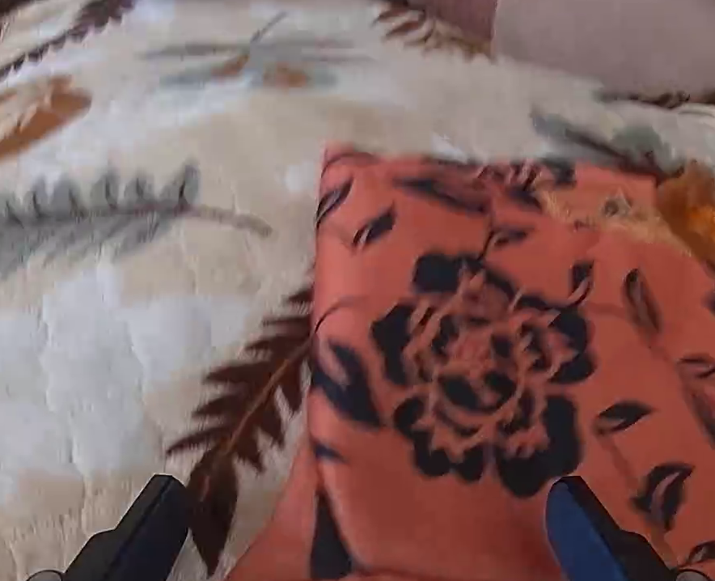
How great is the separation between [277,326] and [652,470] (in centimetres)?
12.6

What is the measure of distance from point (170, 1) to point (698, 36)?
48.0 cm

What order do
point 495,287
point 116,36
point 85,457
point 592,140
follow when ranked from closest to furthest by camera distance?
point 85,457
point 495,287
point 592,140
point 116,36

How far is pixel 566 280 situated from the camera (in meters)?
0.162

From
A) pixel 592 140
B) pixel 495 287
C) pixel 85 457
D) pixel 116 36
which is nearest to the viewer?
pixel 85 457

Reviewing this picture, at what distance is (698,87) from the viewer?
14.48 inches

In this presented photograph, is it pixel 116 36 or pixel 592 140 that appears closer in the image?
pixel 592 140

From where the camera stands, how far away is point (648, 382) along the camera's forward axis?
138 mm

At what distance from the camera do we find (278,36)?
33.7 centimetres

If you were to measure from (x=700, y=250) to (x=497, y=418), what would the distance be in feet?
0.530

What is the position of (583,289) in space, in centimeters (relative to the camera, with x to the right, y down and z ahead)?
(7.8, -0.2, 16.0)

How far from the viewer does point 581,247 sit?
6.97 inches

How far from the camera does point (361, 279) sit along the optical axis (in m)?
0.144

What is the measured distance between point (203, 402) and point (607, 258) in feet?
0.502

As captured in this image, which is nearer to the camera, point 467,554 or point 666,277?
point 467,554

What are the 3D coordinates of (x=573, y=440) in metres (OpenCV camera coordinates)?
(0.059, 0.040, 0.123)

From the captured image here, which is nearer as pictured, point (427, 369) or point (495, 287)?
point (427, 369)

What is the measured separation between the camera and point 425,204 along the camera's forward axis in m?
0.173

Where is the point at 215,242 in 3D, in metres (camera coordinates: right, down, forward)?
(-0.054, -0.019, 0.183)

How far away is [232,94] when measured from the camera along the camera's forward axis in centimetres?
26.2

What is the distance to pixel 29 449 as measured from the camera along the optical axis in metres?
0.119

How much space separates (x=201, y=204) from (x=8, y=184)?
116 millimetres

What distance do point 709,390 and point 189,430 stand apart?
0.171 metres
